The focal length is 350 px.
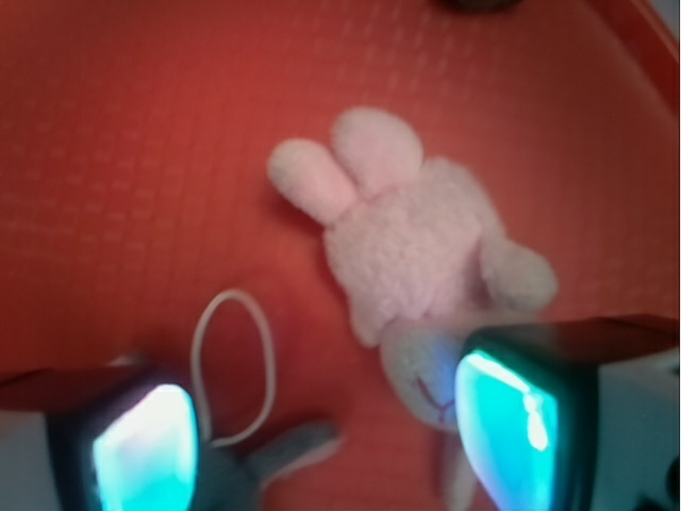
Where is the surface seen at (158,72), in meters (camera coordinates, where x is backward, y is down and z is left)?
(-0.105, -0.059, 0.052)

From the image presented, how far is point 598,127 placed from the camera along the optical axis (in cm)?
10.7

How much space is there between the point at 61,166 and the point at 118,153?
0.76 inches

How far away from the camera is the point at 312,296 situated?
0.337 ft

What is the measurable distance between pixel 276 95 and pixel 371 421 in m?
0.101

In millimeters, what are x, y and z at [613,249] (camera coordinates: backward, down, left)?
(-105, -3, -92)

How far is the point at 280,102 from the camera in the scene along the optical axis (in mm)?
105

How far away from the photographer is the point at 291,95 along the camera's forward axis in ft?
0.346

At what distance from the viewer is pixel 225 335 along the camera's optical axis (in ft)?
0.334

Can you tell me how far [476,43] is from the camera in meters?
0.107

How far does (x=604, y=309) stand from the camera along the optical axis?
10.4 centimetres

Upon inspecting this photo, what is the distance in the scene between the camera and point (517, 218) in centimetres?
10.5

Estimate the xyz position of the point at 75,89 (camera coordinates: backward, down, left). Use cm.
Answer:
(-10.5, -5.5, 7.9)

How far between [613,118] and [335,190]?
0.097 metres

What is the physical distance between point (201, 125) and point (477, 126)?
0.276ft

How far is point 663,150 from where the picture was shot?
4.20 inches

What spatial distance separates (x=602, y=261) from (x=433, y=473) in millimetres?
84

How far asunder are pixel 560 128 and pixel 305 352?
0.106m
